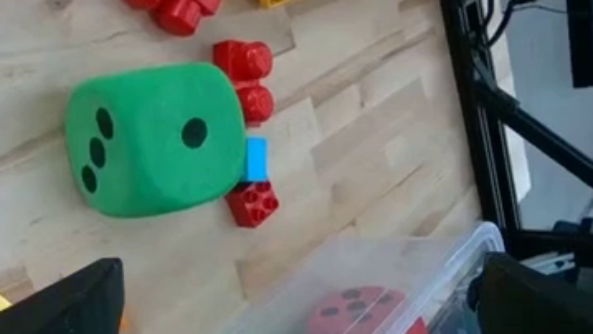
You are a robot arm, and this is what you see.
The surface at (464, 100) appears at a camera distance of 0.705 metres.
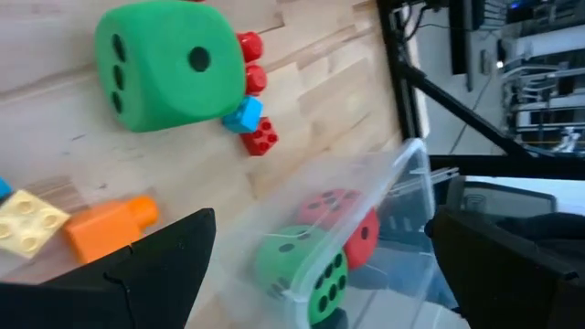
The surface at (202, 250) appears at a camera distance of 0.095 metres.
